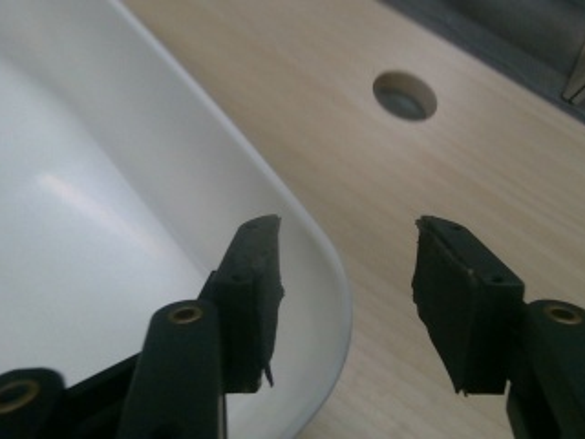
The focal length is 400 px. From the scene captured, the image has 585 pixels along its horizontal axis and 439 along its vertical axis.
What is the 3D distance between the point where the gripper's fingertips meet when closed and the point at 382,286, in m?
0.117

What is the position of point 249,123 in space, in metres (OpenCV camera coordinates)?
(-0.027, -0.062, 0.257)

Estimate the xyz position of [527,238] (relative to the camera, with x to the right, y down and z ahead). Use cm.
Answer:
(15.3, 1.3, 25.1)

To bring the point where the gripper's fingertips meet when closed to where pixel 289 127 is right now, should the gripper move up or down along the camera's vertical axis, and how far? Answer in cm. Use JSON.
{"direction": "up", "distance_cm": 6.9}

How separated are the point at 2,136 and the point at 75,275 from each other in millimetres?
94

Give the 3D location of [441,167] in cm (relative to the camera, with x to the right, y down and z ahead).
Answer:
(10.2, -3.6, 26.6)

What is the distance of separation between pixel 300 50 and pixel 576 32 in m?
1.962

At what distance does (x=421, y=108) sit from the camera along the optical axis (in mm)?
301

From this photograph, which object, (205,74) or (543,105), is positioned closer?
(205,74)

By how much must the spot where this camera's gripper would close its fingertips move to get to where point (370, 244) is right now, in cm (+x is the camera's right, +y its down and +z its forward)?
(3.1, 0.6, 11.8)

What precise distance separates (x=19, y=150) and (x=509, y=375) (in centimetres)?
25.0

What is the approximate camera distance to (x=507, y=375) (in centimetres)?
7.5

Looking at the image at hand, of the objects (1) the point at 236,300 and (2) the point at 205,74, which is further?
(2) the point at 205,74

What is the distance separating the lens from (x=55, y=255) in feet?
0.659

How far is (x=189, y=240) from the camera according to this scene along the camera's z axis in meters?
0.203

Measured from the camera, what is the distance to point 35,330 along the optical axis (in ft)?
0.607

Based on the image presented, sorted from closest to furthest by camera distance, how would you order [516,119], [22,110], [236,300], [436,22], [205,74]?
[236,300], [22,110], [205,74], [516,119], [436,22]

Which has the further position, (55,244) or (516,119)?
(516,119)

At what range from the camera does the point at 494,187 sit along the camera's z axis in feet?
0.873

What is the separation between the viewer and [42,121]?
23.1 cm

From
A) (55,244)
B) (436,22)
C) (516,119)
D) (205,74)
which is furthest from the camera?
(436,22)

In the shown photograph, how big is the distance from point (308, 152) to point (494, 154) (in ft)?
0.459

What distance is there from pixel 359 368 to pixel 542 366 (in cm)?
14.5

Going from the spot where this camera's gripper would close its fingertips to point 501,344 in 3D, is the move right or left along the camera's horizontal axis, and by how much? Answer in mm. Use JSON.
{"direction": "right", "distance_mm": 26}

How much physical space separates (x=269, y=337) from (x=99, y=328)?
142 mm

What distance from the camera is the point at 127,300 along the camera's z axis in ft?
0.643

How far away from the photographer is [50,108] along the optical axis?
0.234 metres
